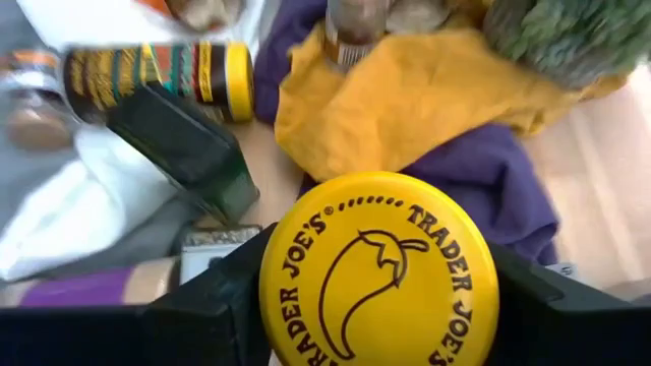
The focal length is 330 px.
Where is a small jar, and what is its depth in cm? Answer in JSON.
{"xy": [356, 16], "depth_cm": 20.4}
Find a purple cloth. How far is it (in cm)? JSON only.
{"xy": [478, 168], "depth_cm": 18.5}
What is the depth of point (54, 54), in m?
0.217
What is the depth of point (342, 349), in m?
0.062
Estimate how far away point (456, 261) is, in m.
0.064
